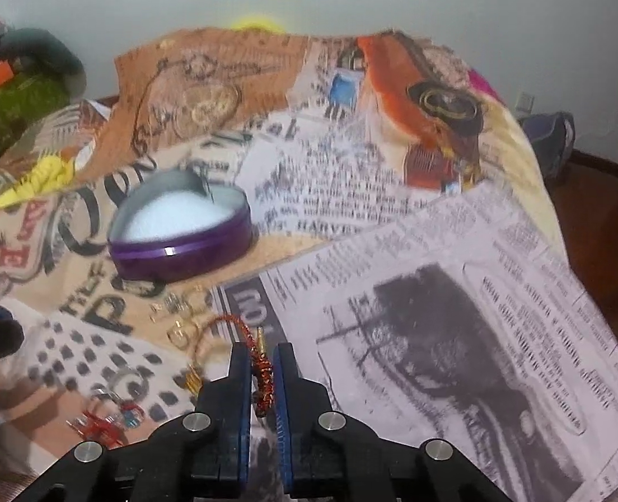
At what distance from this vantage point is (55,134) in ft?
2.706

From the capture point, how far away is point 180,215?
238 millimetres

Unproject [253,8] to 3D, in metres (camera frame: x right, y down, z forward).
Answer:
(-0.177, -0.977, 1.125)

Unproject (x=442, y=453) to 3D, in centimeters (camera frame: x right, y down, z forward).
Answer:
(3.3, 4.5, 6.6)

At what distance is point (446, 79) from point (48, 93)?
5.538 ft

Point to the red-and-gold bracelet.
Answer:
[261, 382]

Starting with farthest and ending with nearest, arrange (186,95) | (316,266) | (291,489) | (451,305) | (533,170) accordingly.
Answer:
(186,95) > (533,170) > (316,266) > (451,305) > (291,489)

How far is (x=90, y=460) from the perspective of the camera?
0.052 m

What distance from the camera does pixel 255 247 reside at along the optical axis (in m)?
0.243

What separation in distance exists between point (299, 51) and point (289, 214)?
57.2 centimetres

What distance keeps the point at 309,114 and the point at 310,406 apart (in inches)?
15.10

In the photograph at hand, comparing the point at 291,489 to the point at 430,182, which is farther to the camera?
the point at 430,182

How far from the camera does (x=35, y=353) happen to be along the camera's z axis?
0.512ft

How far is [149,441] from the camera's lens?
64 mm

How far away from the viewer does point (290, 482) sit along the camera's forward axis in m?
0.064

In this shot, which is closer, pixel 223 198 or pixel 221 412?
pixel 221 412

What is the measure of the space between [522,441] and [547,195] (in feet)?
1.581

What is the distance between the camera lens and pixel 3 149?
3.607ft
